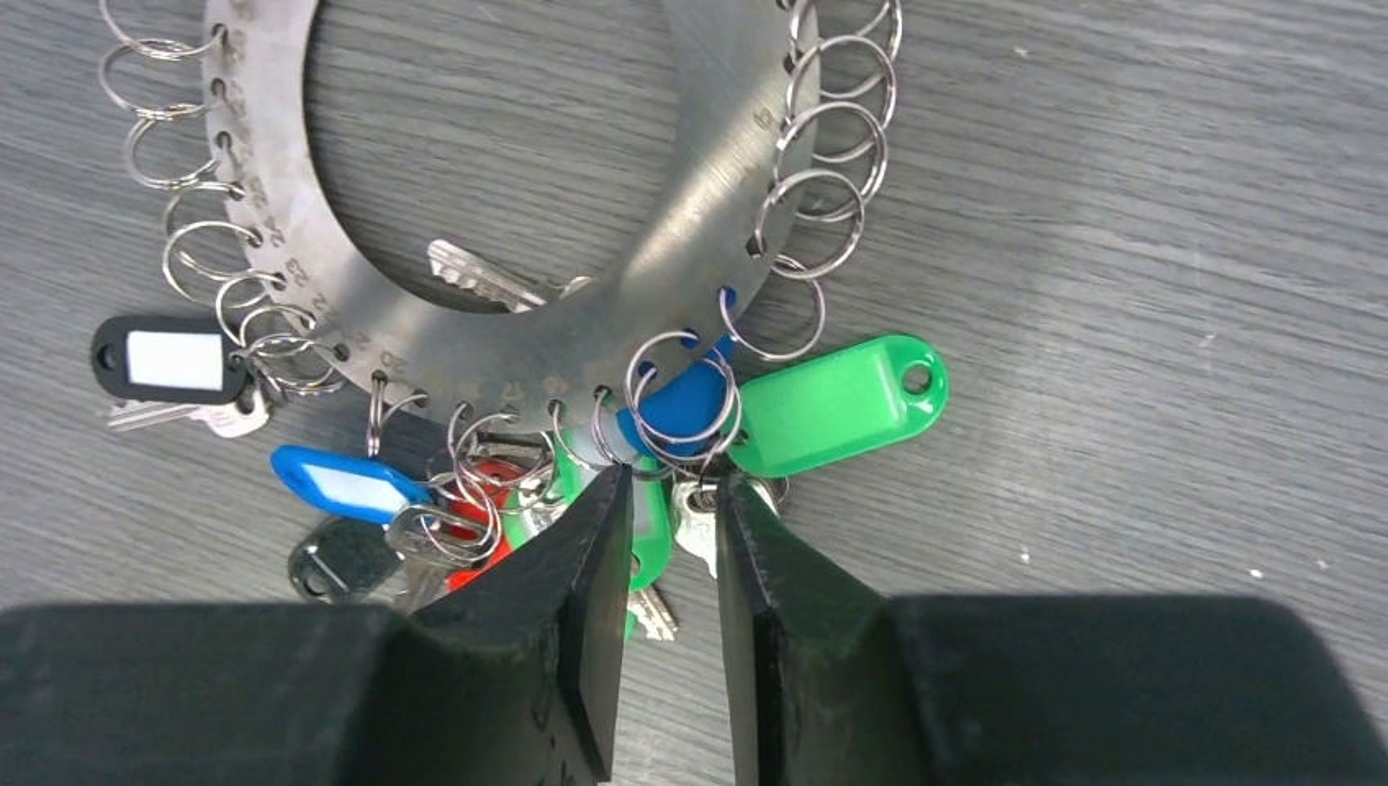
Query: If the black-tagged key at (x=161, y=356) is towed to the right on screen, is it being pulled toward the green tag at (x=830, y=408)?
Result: yes
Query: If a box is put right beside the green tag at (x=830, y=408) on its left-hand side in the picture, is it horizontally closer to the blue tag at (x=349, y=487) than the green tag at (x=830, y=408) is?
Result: yes
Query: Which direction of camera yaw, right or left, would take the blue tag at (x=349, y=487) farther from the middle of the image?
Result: right
